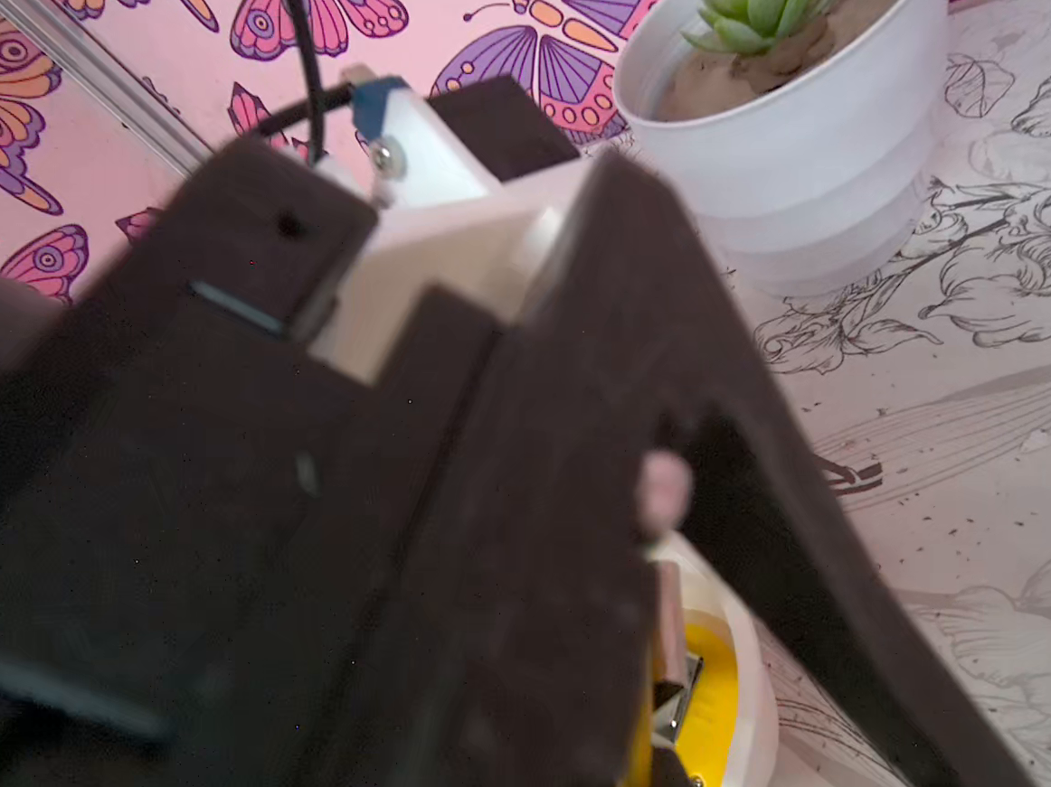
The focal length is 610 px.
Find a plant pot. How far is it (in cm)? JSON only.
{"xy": [795, 162], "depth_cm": 22.7}
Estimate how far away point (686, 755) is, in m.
0.192
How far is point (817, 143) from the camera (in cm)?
22.0
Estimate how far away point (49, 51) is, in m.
0.610
